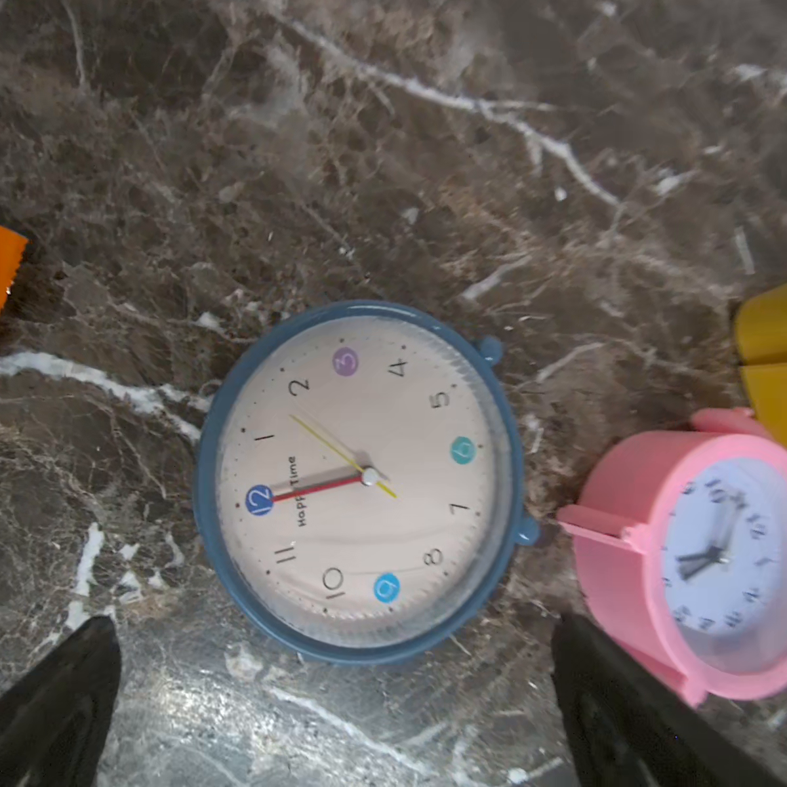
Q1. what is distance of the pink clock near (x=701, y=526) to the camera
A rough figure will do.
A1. I'd estimate 20cm.

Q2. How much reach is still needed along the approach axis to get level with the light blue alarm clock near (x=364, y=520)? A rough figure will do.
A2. About 7cm, forward only.

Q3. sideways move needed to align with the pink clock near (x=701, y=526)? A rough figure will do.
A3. From here, 17cm to the right.

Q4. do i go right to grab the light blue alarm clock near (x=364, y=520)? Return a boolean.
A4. True

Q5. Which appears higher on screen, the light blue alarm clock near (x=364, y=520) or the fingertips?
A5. The light blue alarm clock near (x=364, y=520) is higher in the image.

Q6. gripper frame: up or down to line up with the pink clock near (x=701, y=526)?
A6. Go down.

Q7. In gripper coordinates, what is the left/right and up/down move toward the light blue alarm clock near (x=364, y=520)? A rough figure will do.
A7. Shift 1cm to the right and 3cm down.

